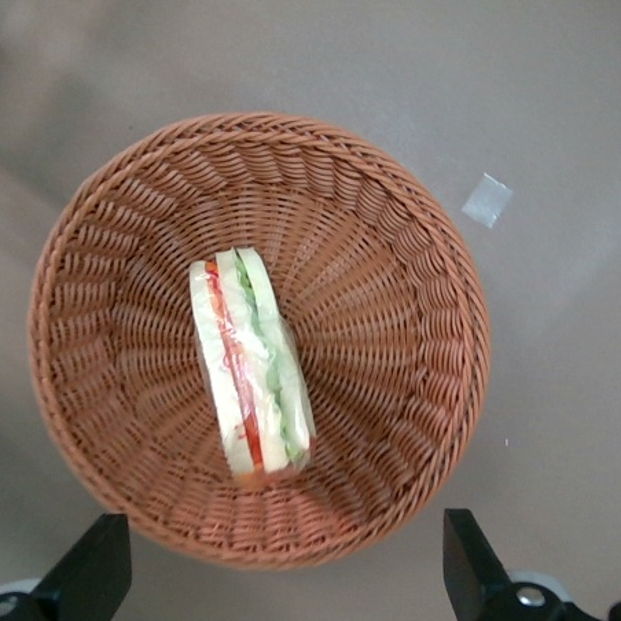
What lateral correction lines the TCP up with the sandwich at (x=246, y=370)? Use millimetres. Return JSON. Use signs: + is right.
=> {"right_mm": -29}
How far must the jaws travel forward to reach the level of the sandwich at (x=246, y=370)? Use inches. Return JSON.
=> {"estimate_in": 5}
